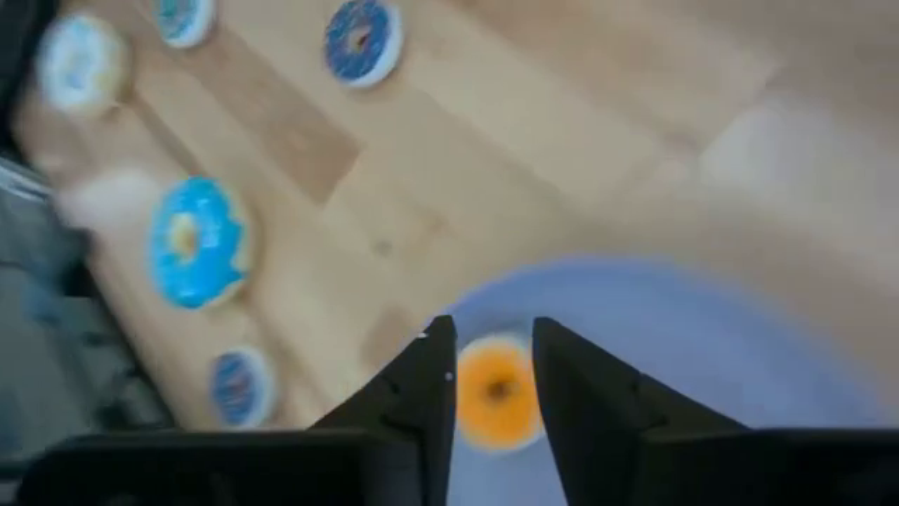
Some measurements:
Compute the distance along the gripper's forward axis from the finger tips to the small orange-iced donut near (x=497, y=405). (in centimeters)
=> About 6.3 cm.
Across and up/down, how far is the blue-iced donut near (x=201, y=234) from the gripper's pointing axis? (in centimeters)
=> Left by 16.1 cm; down by 2.8 cm.
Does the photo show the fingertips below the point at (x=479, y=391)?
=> No.
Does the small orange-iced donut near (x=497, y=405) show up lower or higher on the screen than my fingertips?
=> Lower.
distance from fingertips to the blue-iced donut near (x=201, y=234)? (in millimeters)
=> About 232 mm.
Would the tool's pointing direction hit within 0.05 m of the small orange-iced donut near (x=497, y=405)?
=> No.
